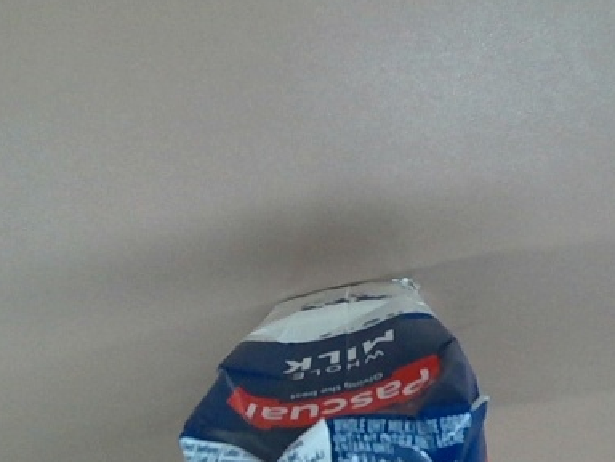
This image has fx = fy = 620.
> Please identify which of the spot at [548, 16] and the spot at [100, 347] is nearest the camera.
spot at [548, 16]
> As seen in the photo, which lies farther from the camera: the spot at [289, 380] or the spot at [546, 251]?
spot at [546, 251]
> Which one is closer up, the spot at [305, 430] or the spot at [71, 273]?
spot at [305, 430]
